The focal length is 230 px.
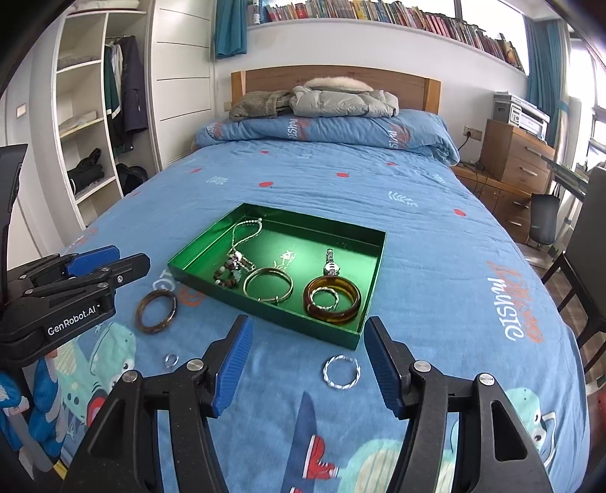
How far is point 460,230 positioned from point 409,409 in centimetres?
55.6

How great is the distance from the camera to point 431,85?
112.2 centimetres

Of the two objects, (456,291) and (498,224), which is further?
(498,224)

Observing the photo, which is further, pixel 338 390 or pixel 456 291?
pixel 456 291

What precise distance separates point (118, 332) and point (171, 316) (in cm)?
10.3

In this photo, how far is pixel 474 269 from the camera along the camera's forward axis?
1.206 feet

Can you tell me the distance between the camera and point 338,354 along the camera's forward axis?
0.820ft

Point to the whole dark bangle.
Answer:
[156,311]

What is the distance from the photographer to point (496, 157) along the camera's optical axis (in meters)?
1.15

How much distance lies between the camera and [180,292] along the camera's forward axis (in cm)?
31.8

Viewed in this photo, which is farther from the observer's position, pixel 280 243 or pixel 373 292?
pixel 280 243

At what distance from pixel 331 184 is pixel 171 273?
1.609 ft

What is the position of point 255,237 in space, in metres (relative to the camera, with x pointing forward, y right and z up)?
(0.428, -0.098, 0.039)

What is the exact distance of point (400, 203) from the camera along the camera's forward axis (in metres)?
0.58

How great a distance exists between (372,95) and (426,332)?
52.97 inches

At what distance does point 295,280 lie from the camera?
0.34 metres

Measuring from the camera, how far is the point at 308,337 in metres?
0.27

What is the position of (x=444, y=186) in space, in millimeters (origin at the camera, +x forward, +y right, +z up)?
(738, 507, 269)
